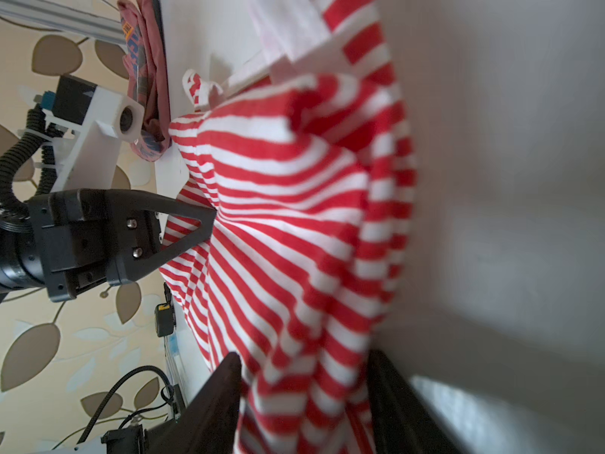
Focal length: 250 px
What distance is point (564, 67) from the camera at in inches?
1.8
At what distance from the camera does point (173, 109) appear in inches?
14.6
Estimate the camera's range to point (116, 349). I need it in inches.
27.8
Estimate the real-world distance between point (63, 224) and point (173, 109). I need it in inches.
9.9
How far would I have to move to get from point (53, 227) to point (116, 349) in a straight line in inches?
27.7
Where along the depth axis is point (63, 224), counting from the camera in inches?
7.0
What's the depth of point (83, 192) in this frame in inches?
7.1
